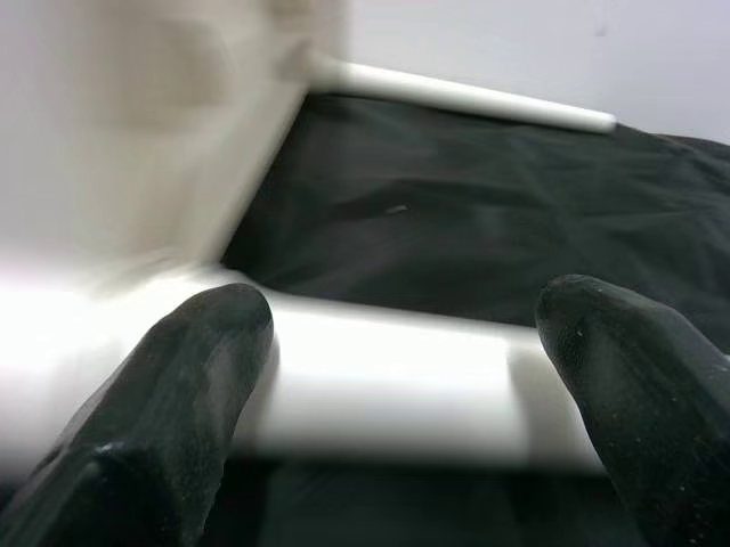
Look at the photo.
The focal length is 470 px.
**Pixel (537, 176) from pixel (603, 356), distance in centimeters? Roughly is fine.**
33

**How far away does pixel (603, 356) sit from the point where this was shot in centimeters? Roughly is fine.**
8

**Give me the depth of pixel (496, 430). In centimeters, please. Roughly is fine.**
11

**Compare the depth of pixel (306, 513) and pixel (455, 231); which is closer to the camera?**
pixel (306, 513)

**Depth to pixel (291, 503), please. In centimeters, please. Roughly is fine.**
10

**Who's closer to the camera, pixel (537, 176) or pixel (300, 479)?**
pixel (300, 479)

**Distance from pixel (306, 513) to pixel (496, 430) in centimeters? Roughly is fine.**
5

